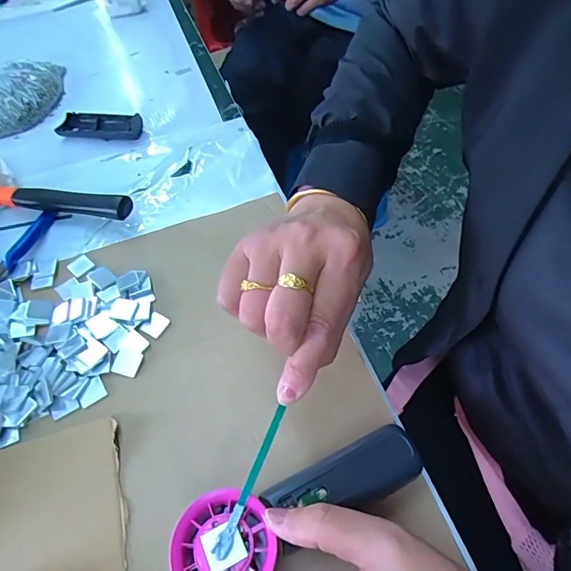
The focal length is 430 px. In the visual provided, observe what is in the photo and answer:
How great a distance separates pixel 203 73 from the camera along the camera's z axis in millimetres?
618

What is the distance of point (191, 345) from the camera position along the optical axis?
36.4cm

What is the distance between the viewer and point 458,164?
1473mm

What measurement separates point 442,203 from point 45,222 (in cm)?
124.3

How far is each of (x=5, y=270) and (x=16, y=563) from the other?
0.250 m

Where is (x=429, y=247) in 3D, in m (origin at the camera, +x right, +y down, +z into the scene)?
(0.441, -0.116, 1.307)

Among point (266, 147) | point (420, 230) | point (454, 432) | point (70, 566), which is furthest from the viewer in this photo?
point (420, 230)

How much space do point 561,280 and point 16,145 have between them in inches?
23.55

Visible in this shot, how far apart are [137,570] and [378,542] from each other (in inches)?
6.27

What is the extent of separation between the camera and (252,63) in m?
0.754

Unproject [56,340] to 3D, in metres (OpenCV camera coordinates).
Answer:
(-0.191, 0.046, 0.355)

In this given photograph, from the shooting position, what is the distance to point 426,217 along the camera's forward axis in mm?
1363

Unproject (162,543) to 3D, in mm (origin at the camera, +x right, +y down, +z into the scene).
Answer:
(-79, 165, 273)

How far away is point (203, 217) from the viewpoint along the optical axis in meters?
0.440

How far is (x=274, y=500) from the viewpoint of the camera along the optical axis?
0.254m

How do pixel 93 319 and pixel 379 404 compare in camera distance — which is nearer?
pixel 379 404

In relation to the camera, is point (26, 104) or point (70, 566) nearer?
point (70, 566)

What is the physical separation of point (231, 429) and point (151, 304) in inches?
5.33

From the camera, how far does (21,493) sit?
29.7cm

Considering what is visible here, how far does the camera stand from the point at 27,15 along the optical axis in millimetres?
777

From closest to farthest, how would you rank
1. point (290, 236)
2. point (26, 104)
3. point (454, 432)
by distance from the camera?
1. point (290, 236)
2. point (454, 432)
3. point (26, 104)

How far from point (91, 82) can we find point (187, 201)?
1.043 ft

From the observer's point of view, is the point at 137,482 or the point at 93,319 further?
the point at 93,319
